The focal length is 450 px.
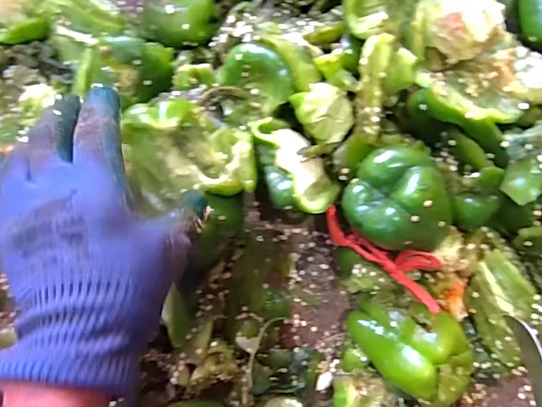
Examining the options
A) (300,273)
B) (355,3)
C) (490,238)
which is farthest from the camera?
(300,273)

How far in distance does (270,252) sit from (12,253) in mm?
205

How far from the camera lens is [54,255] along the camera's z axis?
0.23 m

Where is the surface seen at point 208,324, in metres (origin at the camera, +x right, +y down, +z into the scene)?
(-0.051, 0.101, 0.368)

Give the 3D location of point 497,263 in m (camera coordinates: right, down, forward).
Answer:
(0.171, 0.046, 0.335)

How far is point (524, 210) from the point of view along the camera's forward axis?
33.0 centimetres

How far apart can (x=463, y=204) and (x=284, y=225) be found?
0.15 m

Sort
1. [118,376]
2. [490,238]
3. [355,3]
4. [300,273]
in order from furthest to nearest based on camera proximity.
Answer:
[300,273] → [490,238] → [355,3] → [118,376]

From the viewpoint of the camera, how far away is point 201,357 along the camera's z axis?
357 millimetres

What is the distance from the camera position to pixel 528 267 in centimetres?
35.3

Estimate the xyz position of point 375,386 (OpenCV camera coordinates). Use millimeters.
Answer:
(86, 152, 362)

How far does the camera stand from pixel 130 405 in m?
0.37

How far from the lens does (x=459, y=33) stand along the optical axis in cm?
30.5

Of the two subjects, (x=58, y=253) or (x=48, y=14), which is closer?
(x=58, y=253)

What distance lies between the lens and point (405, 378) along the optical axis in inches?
12.50

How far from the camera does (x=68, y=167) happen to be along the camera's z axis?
243 mm

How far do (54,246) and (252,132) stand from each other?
0.15 metres

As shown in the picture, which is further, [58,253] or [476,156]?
[476,156]

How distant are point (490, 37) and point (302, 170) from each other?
0.15m

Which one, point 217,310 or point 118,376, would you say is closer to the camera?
point 118,376

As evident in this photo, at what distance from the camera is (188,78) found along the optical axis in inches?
14.75

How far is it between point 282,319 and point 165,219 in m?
0.17

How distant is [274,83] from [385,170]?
10.5 centimetres
